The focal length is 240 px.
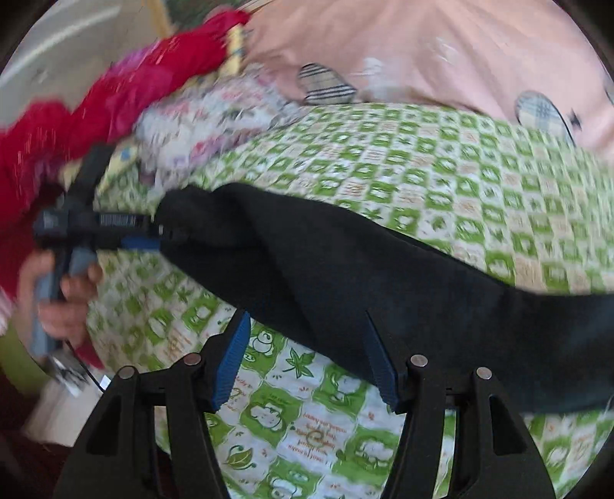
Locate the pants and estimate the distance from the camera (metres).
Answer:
(383, 276), 0.177 metres

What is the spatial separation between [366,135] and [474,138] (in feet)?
0.650

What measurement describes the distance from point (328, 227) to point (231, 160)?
330 mm

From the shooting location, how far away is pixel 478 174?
25.7 cm

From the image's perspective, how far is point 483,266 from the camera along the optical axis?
0.172 metres

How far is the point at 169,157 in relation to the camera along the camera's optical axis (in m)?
0.419

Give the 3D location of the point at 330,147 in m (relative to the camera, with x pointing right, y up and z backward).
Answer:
(0.044, 0.181, -0.376)

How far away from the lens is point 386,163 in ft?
1.018

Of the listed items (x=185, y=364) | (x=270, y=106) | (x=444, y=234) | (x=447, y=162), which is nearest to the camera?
(x=185, y=364)

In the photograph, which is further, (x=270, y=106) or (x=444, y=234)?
(x=270, y=106)

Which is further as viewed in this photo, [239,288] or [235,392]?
[239,288]

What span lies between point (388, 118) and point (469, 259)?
325mm

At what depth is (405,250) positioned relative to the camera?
185 mm

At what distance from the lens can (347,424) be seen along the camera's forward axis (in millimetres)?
122

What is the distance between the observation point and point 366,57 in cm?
35.9

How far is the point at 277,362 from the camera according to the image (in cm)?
16.3

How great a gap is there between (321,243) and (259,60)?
607mm

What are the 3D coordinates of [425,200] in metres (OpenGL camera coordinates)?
(0.141, 0.062, -0.246)
